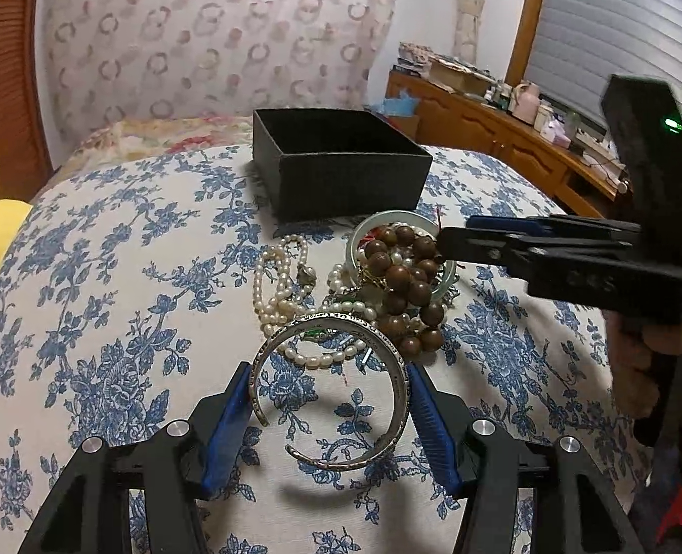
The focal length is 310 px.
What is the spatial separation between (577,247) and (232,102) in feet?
6.99

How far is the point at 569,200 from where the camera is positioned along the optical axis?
103.7 centimetres

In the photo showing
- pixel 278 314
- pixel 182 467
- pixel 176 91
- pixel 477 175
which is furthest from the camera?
pixel 176 91

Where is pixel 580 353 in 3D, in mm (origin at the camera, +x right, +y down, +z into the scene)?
(189, 58, 186)

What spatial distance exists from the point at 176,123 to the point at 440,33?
1.97 meters

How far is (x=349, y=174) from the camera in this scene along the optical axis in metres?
0.22

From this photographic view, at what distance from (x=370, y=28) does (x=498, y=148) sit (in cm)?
122.3

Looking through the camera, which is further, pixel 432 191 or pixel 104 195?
pixel 432 191

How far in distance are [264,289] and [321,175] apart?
9.0 cm

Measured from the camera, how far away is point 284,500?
0.339ft

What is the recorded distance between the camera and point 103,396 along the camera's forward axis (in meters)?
0.12

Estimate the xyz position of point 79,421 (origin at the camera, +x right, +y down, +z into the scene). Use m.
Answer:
(-0.130, 0.070, 0.101)

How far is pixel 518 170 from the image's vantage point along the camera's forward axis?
4.101 ft

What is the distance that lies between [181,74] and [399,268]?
2.06 meters

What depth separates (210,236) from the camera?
0.692 feet

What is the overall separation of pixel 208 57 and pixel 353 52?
956mm

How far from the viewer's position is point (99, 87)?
1.21m

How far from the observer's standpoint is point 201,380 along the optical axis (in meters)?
0.14

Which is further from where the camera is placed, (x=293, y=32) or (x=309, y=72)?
(x=309, y=72)

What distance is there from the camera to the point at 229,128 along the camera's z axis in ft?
3.67

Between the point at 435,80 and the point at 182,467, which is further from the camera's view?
the point at 435,80

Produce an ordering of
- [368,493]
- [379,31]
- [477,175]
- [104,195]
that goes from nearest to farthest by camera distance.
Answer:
1. [368,493]
2. [104,195]
3. [477,175]
4. [379,31]

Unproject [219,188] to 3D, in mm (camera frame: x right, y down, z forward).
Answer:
(-109, -81, 259)
